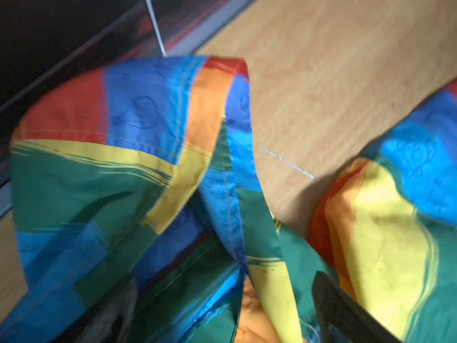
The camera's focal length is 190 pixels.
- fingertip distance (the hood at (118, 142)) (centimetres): 9.7
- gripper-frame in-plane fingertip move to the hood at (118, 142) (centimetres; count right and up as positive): -6.3, 4.8
